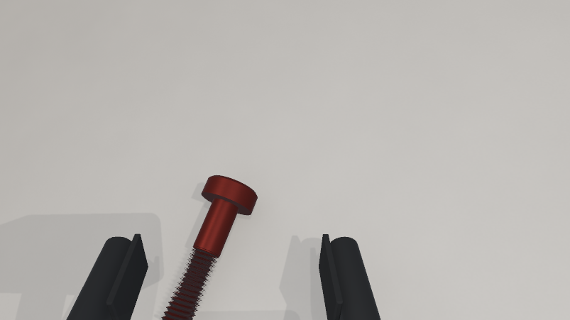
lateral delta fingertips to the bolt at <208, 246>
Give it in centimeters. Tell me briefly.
1.1 centimetres to the left, roughly.

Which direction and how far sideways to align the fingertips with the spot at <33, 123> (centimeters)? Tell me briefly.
My estimate is 12.9 centimetres to the left.

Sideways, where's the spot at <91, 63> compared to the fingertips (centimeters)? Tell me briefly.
9.8 centimetres to the left or so.

